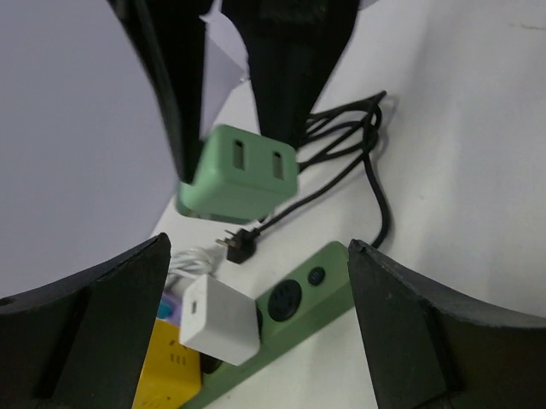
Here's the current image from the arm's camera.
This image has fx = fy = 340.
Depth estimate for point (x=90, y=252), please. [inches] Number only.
24.1
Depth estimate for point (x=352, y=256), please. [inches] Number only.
5.6
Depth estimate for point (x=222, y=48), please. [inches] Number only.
33.4
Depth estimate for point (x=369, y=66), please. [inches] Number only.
17.5
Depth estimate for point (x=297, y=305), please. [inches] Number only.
10.5
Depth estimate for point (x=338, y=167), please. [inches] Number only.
14.7
